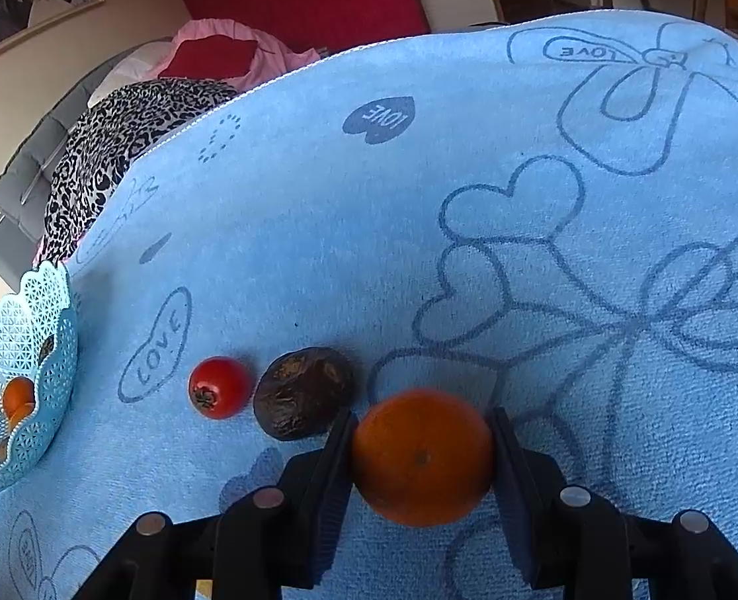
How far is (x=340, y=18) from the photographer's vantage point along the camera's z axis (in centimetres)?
266.5

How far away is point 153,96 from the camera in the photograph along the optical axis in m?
1.22

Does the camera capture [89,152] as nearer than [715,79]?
No

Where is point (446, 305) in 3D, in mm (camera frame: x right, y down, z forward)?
(32, 2, 166)

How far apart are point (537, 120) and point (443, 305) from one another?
0.15m

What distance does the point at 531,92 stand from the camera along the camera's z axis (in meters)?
0.26

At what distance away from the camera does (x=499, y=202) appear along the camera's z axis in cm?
19.1

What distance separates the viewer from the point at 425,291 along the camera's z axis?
17.5 cm

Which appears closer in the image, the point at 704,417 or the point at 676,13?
the point at 704,417

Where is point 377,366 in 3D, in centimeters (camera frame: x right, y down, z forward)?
(0.3, 2.6, 16.1)

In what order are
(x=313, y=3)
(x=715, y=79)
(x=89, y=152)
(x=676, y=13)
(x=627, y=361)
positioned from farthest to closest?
(x=313, y=3)
(x=676, y=13)
(x=89, y=152)
(x=715, y=79)
(x=627, y=361)

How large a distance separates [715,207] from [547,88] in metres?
0.16

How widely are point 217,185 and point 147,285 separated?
116 millimetres

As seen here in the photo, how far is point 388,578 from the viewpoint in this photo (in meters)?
0.11

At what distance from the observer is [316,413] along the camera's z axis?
136 mm

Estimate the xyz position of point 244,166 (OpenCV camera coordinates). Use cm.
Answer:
(-11.6, -12.1, 34.7)

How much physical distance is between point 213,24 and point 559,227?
2466 mm

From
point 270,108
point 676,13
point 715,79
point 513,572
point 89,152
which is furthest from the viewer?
point 676,13

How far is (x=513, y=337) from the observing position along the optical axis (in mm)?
144

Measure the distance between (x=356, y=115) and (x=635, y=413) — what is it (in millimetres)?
314

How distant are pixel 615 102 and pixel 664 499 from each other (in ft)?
0.78

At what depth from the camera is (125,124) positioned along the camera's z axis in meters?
1.12

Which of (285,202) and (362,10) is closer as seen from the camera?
(285,202)
